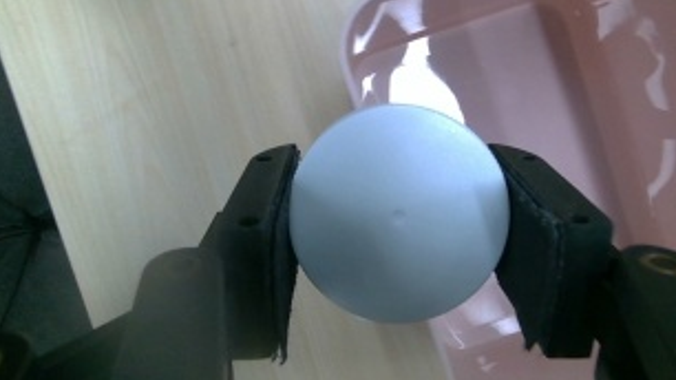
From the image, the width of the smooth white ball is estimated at four centimetres.
